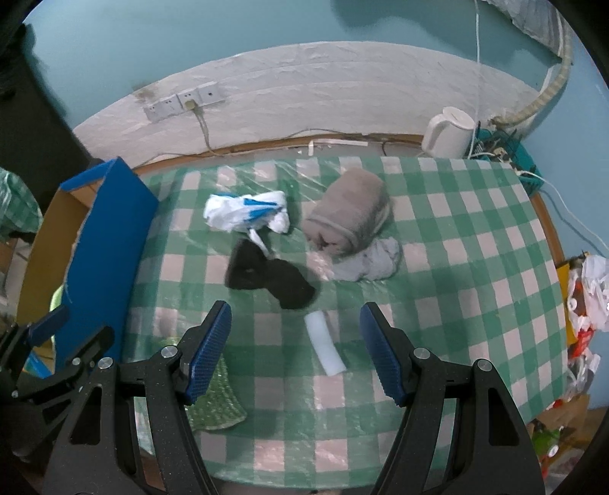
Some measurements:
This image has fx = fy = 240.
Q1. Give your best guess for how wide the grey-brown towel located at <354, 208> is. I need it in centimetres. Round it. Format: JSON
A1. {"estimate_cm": 10}

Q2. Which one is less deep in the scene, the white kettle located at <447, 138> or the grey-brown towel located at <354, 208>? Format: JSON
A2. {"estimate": "grey-brown towel"}

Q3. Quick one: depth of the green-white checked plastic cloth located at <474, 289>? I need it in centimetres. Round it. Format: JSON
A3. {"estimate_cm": 23}

